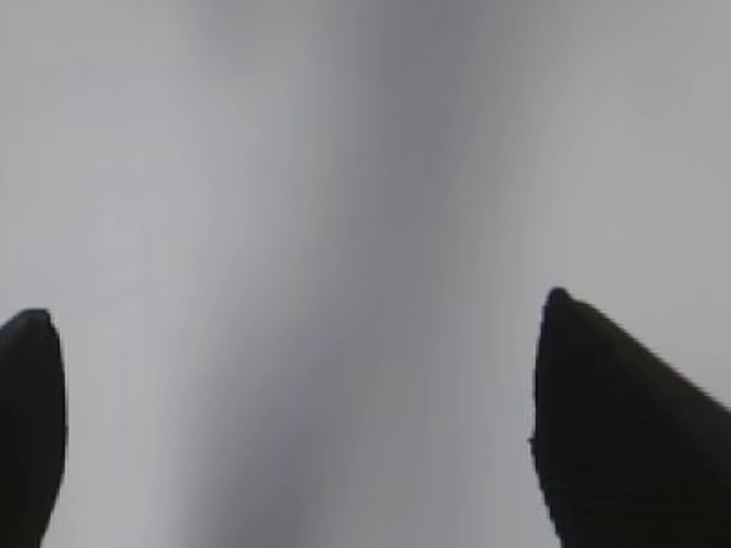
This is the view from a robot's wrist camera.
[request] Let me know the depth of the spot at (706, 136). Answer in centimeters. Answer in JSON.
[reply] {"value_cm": 28.1}
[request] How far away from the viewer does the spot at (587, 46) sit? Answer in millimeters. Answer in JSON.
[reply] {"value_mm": 268}
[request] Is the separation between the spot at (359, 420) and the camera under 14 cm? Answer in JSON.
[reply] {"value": false}
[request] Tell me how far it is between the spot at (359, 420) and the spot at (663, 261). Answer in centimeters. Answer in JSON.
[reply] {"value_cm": 11.3}
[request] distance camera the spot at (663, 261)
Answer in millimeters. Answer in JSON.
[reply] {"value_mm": 295}
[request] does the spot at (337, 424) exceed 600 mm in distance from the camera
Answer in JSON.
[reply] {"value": false}
